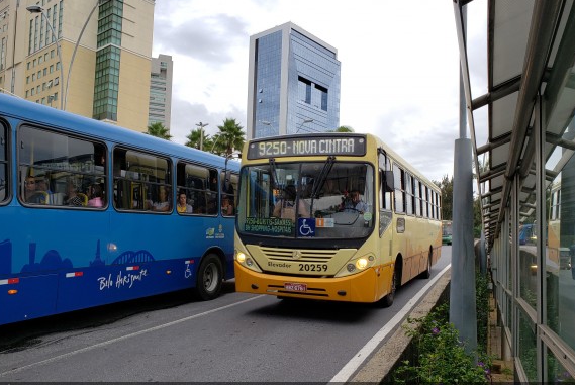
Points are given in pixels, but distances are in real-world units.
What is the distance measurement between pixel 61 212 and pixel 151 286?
90.2 inches

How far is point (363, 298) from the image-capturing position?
296 inches

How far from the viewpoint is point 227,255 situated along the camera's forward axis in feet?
35.0

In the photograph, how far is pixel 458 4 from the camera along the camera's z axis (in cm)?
293

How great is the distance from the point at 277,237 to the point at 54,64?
3258 inches

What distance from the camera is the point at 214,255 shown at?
1017 centimetres

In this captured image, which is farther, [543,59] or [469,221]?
[469,221]

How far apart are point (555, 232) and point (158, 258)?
6688 mm

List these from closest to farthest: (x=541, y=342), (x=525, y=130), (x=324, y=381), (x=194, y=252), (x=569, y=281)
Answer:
(x=569, y=281) < (x=541, y=342) < (x=525, y=130) < (x=324, y=381) < (x=194, y=252)

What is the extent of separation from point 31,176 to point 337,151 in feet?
15.0

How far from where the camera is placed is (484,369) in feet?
17.2

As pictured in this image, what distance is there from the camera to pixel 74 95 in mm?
78718

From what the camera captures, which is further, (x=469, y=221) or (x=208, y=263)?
(x=208, y=263)

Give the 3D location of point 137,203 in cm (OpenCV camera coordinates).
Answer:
(-253, 19, 805)

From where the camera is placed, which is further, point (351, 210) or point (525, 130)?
point (351, 210)

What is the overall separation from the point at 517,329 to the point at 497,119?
8.58 feet

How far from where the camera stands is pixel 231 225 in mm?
10840

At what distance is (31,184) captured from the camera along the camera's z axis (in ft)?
20.3

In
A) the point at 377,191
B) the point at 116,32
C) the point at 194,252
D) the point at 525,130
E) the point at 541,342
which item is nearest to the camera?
the point at 541,342

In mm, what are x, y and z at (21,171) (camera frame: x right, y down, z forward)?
(-3379, -269, 6049)

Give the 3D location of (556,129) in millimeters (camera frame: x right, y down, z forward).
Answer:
(1736, -404, 3109)

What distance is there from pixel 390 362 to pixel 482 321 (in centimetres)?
733

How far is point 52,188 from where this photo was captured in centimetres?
647
